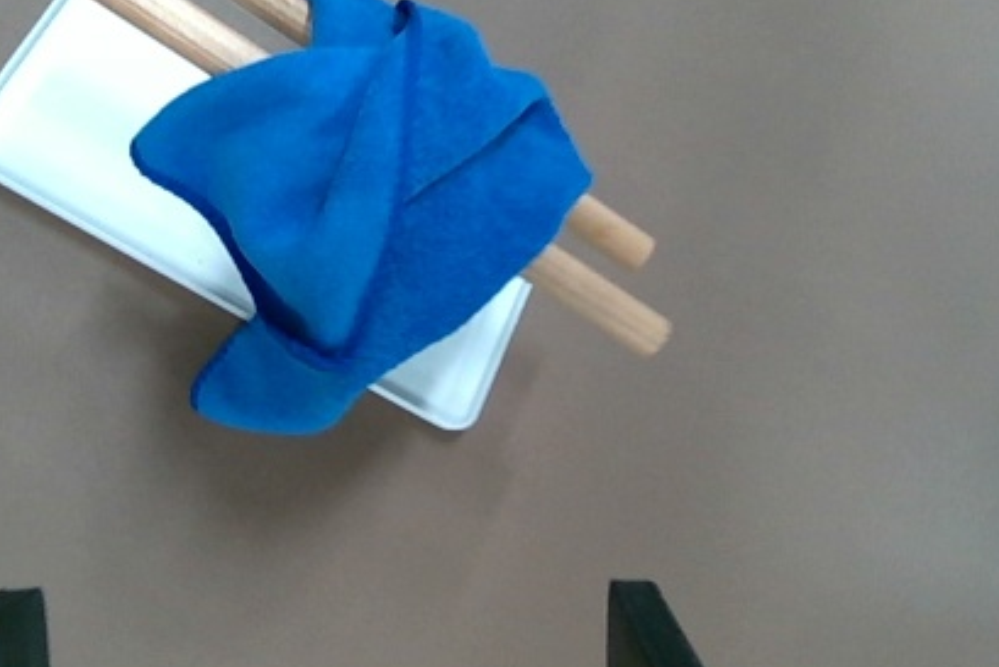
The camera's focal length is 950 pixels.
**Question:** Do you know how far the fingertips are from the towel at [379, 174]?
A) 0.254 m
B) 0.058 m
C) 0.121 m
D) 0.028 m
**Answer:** C) 0.121 m

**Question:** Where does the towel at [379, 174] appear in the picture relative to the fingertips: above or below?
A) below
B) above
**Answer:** B) above

